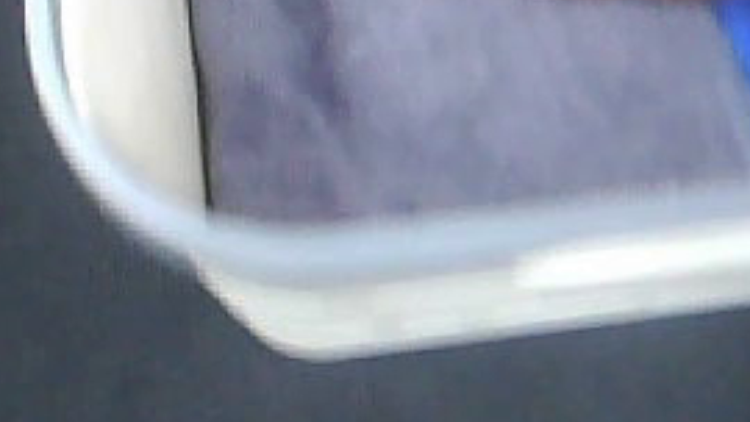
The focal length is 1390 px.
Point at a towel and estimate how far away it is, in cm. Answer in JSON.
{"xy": [379, 81], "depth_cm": 41.6}
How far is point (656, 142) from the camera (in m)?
0.398
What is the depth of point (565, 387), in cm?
43.6
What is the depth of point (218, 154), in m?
0.417
